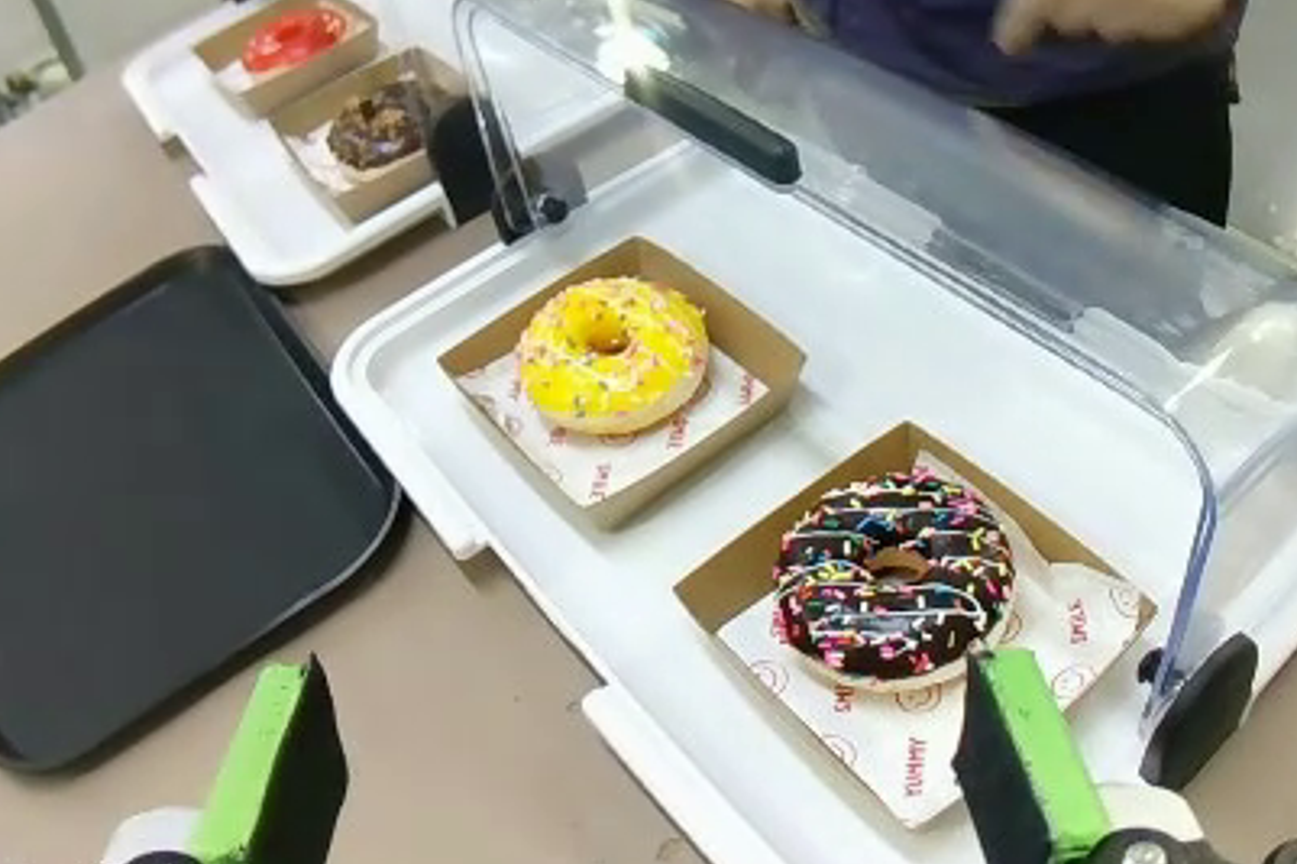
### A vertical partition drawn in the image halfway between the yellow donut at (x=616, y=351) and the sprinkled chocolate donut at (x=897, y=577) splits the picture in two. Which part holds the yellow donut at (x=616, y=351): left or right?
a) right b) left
b

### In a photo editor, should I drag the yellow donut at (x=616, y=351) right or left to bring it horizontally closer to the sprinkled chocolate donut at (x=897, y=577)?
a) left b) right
b

